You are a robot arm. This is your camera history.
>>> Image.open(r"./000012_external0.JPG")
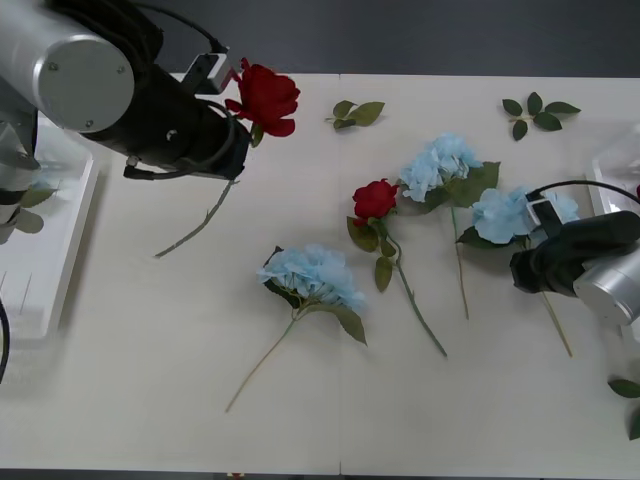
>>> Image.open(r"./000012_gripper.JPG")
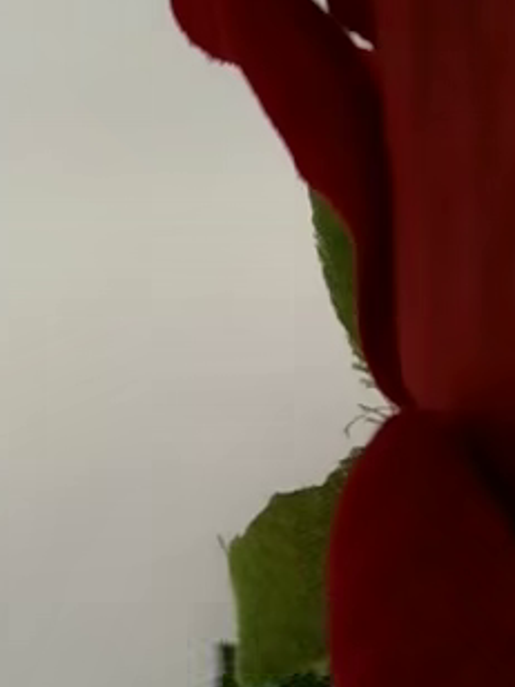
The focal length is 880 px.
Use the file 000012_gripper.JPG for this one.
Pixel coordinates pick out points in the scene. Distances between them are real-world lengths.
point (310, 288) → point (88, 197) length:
3.1 in
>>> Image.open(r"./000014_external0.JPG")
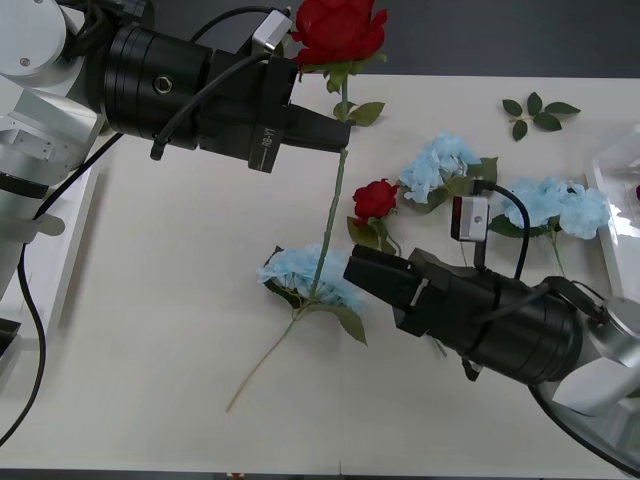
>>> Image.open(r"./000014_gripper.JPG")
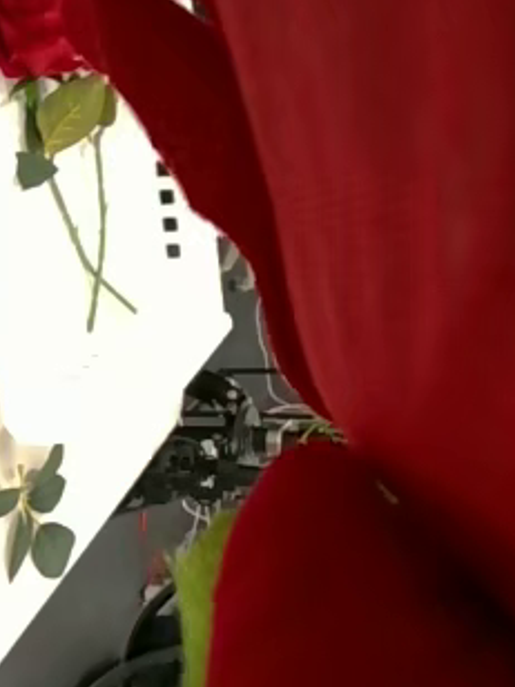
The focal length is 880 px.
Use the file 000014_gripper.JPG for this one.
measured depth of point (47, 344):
29.0 in
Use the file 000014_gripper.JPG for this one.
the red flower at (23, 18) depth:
24.6 in
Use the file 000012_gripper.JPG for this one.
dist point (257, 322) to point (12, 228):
3.3 in
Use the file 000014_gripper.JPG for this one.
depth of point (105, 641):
99.2 in
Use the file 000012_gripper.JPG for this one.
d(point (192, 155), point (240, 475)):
4.2 in
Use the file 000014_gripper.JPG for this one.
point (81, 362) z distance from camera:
29.7 in
